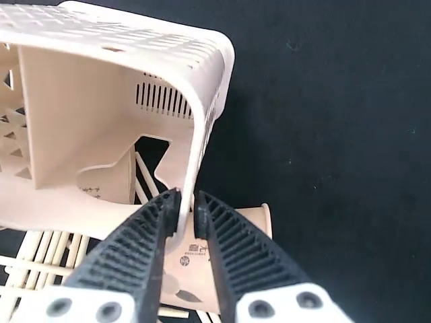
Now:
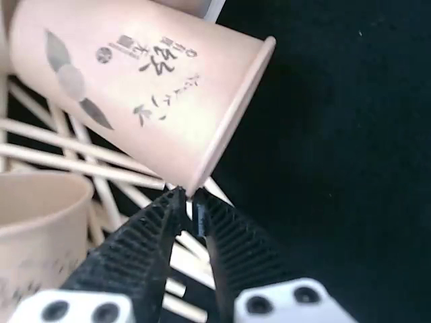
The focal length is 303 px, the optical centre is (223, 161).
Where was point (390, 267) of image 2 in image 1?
out of view
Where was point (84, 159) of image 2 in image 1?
hidden
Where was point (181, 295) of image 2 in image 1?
out of view
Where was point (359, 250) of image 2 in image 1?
out of view
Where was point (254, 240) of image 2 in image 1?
on the gripper
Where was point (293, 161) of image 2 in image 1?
hidden
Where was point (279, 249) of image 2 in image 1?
on the gripper
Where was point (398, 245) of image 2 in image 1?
out of view
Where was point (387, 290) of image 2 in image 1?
out of view
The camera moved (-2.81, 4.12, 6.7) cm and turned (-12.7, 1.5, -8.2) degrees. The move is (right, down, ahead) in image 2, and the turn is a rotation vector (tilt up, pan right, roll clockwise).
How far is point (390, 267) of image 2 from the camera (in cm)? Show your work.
Match in image 1: out of view, so can't triangulate
Depth ≈ 18.6 cm
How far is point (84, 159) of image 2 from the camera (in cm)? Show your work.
Match in image 1: hidden, so can't triangulate
Depth ≈ 17.1 cm
